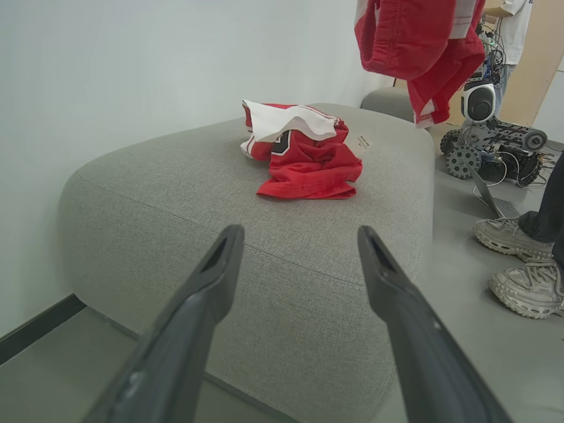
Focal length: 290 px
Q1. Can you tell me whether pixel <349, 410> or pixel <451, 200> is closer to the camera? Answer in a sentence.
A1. It looks like pixel <349, 410> is nearer.

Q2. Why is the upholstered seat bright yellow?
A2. It isn't yellow; it's grey.

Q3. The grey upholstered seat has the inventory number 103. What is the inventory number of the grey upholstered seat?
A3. The seat's inventory number is 103.

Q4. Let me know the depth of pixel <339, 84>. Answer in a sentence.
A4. It's 1419 mm away.

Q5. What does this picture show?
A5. A gripper with two dark fingers faces a grey upholstered seat with a crumpled red and white cloth item on it, while another red and white piece of fabric hangs above and someone's shoes and some wheeled equipment are visible to the right.

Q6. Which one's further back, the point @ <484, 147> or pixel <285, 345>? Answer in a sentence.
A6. The point @ <484, 147>, it's more distant.

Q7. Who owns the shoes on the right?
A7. The photo can't tell me who owns the shoes.

